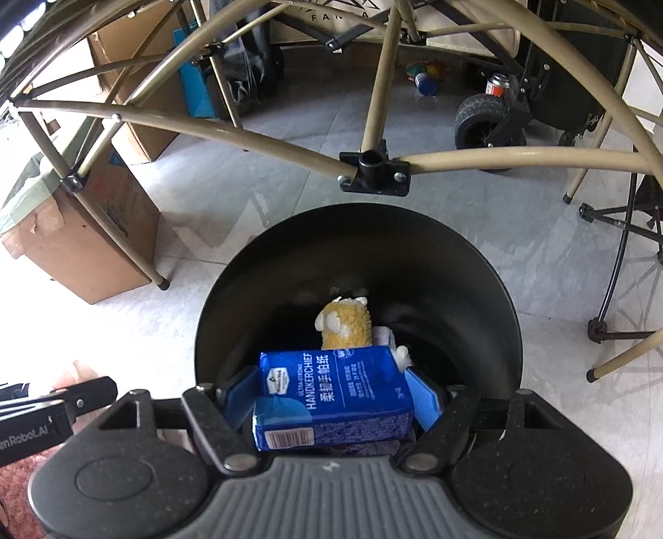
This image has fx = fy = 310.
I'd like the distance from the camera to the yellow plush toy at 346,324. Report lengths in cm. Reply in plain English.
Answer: Its depth is about 32.9 cm.
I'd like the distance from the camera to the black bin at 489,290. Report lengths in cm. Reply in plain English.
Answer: Its depth is about 20.5 cm.
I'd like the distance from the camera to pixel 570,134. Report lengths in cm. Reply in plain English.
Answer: Its depth is about 58.9 cm.
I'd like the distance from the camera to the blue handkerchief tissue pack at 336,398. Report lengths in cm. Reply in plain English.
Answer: Its depth is about 12.0 cm.
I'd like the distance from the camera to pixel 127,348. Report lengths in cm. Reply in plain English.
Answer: Its depth is about 50.8 cm.
